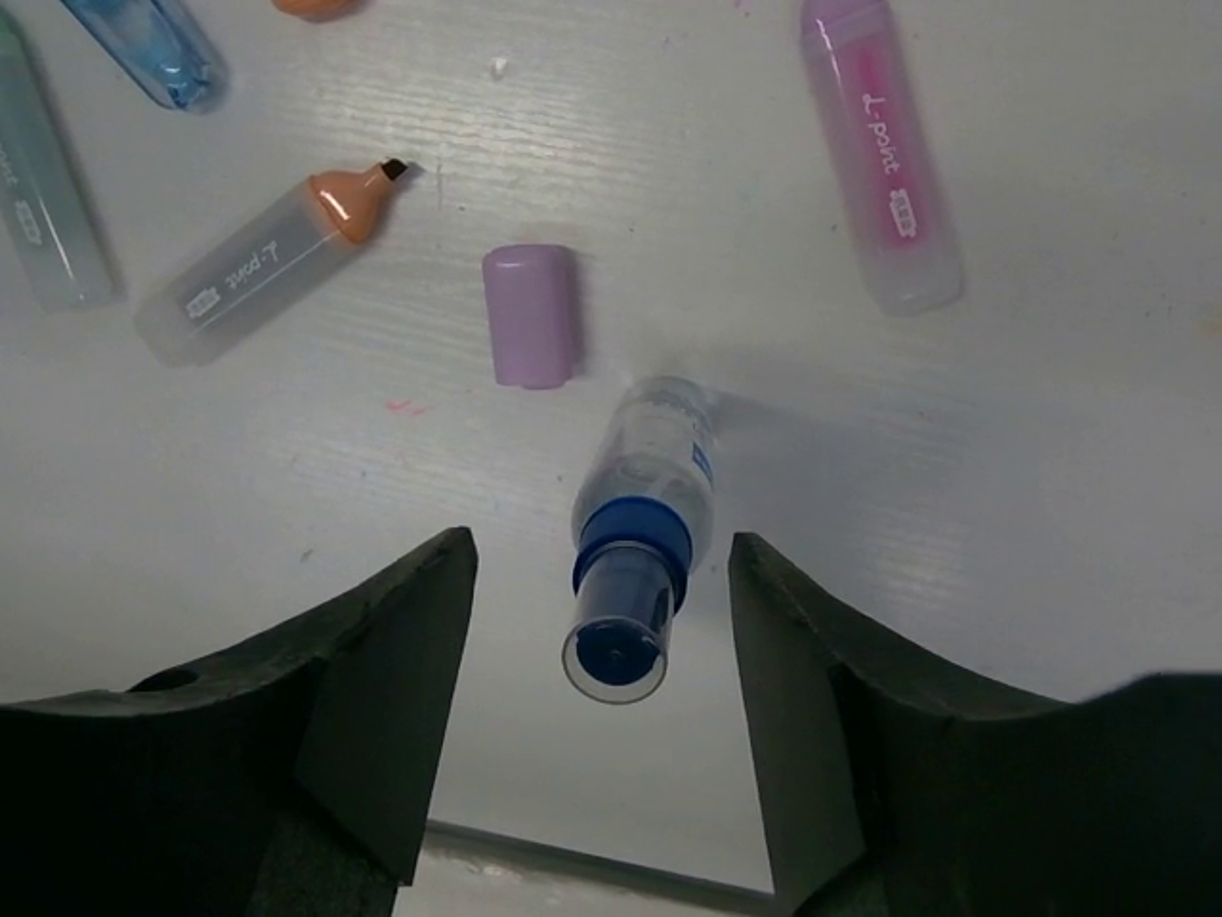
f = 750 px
Operator: Give the depth of the orange cap @ (x=350, y=199) relative to the camera. Answer in a sentence.
Robot: The orange cap @ (x=350, y=199) sits about 21.6 cm away.
Operator: Tell me if the purple cap @ (x=527, y=277) is wider than 4 cm.
Robot: No
Operator: How far apart are the purple marker @ (x=850, y=42) and the orange cap @ (x=350, y=199) in real space, point to point? Answer in a sentence.
Robot: I get 14.4 cm.
Operator: I'm curious how long the purple cap @ (x=527, y=277) is. Tell me briefly.
Robot: Maybe 4.1 cm.
Operator: What's the distance from my viewpoint to the purple marker @ (x=850, y=42)? Answer in a sentence.
Robot: The purple marker @ (x=850, y=42) sits about 19.2 cm away.
Operator: which one is more distant the bottle @ (x=642, y=514) or the purple cap @ (x=527, y=277)
Answer in a sentence.
Robot: I think the purple cap.
